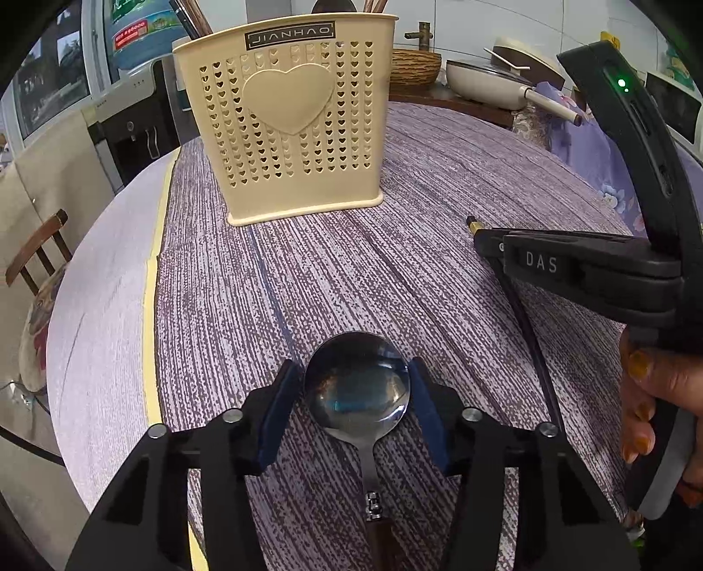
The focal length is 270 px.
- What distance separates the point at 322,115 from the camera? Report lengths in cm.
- 14.7 cm
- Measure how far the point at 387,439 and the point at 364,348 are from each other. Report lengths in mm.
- 42 mm
